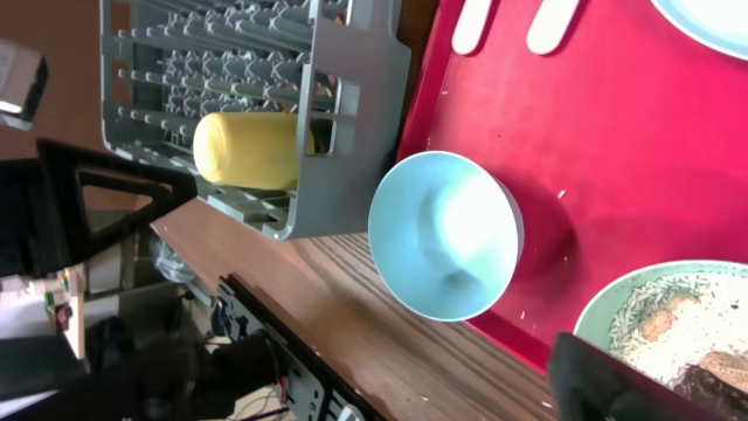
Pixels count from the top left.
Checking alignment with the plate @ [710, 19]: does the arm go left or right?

Right.

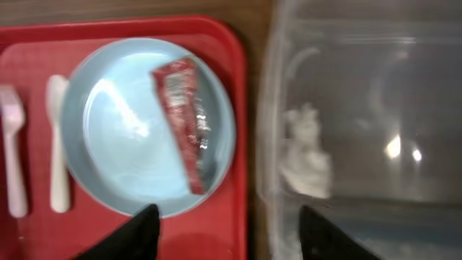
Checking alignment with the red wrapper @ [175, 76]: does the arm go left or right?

Left.

